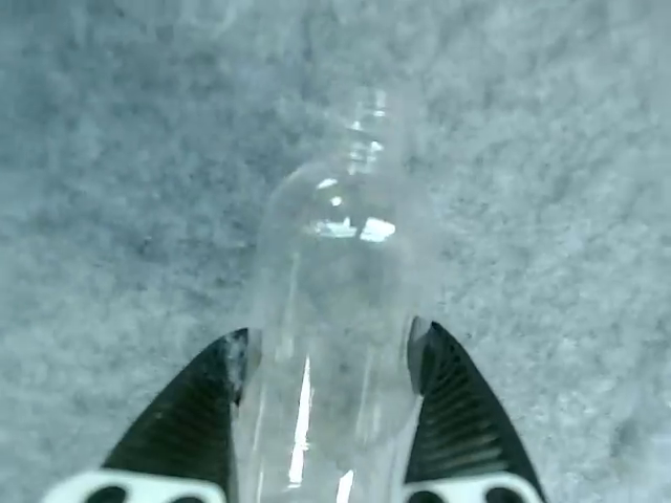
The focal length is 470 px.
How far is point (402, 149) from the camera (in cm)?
12.1
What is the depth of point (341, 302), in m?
0.12
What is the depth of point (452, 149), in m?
0.12
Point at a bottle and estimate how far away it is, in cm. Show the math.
Location: (329, 397)
Endpoints: (252, 293), (419, 297)
Size in the image = sqrt((419 - 252)^2 + (297 - 293)^2) = 167 px
True size ≈ 4.5 cm
Depth = focal length * true size / size in the image = 470 * 4.5 / 167 = 12.7 cm
